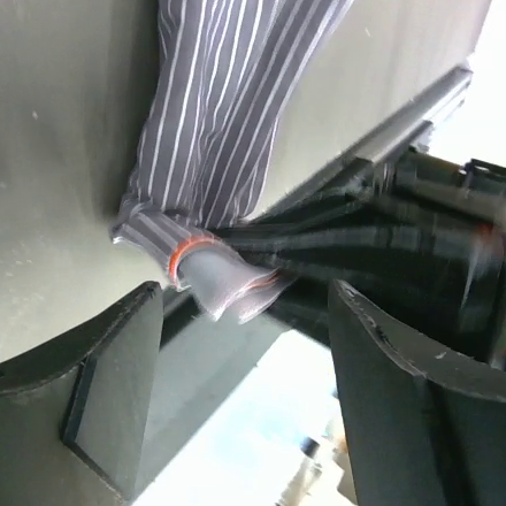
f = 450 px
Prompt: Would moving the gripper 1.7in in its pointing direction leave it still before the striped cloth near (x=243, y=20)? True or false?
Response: True

